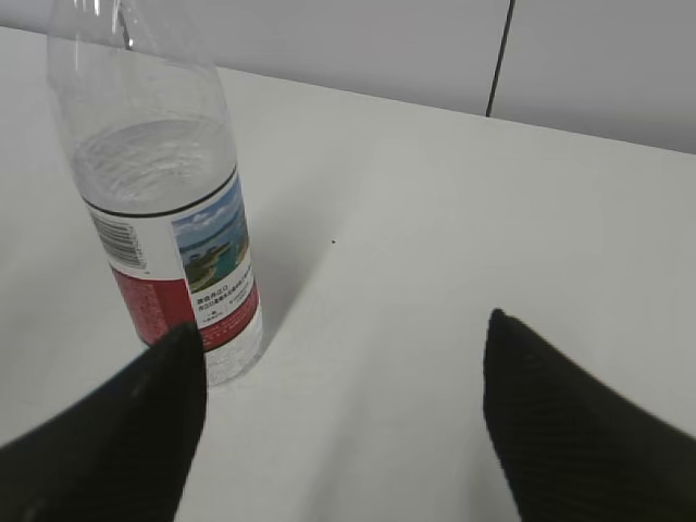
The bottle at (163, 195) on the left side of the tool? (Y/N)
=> Y
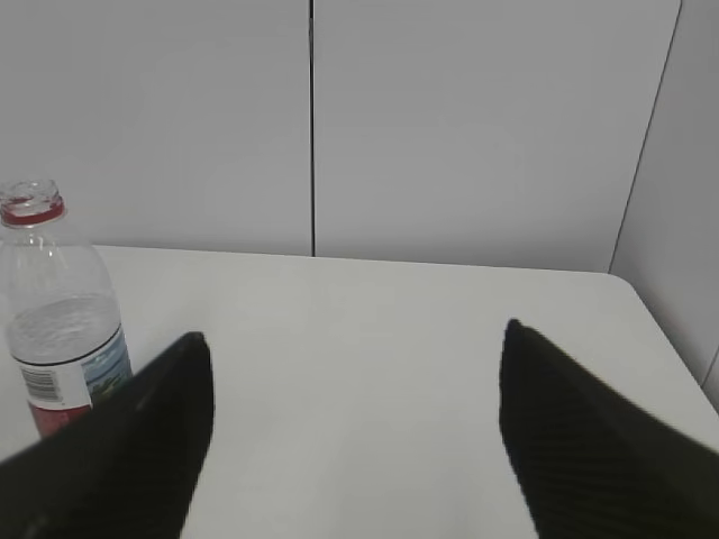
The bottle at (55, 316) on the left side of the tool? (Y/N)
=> Y
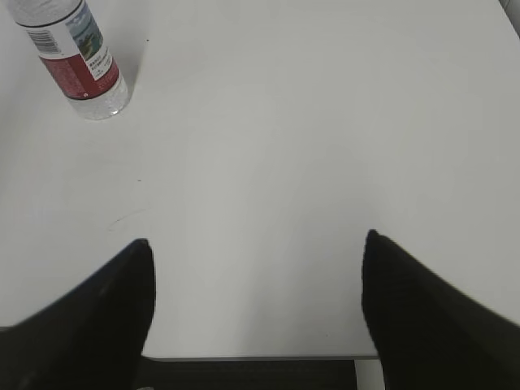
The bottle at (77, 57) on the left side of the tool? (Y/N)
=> Y
